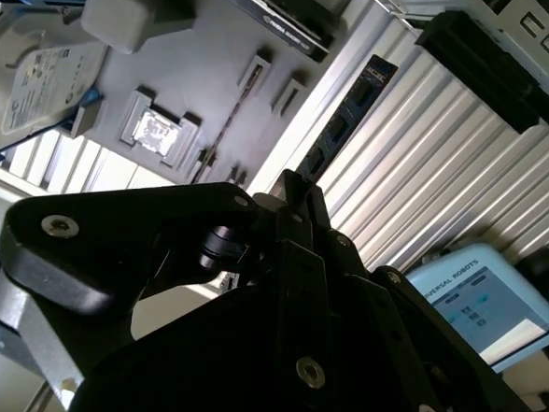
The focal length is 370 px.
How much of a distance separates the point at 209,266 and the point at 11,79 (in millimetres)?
204

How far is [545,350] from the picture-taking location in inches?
38.35

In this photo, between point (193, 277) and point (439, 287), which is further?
point (439, 287)

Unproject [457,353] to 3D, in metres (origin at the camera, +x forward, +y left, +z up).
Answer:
(0.092, -0.046, -0.037)

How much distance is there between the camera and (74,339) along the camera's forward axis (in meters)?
0.064

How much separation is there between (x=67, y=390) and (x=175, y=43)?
1.031 feet

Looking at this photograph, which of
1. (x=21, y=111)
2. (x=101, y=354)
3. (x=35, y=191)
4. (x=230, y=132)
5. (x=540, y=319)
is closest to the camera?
(x=101, y=354)

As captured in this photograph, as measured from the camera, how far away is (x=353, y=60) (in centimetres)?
33.2

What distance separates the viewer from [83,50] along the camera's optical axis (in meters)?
0.282

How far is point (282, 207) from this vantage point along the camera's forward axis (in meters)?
0.122

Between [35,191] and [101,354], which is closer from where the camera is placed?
[101,354]

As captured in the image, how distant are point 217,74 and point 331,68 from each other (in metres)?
0.104

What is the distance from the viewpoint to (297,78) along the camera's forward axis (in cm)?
33.6

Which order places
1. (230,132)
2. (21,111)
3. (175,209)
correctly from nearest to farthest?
(175,209), (21,111), (230,132)

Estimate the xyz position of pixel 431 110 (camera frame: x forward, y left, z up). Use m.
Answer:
(0.352, -0.151, 0.092)

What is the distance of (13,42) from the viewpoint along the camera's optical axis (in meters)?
0.205

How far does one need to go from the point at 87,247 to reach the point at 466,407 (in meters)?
0.089

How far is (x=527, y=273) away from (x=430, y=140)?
0.728ft

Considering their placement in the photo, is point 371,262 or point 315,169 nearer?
point 315,169

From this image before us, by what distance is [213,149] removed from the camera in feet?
1.190

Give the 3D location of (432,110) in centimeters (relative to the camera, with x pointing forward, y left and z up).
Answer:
(35.2, -15.2, 9.2)

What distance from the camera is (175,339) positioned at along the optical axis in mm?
68

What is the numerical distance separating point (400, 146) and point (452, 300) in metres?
0.194
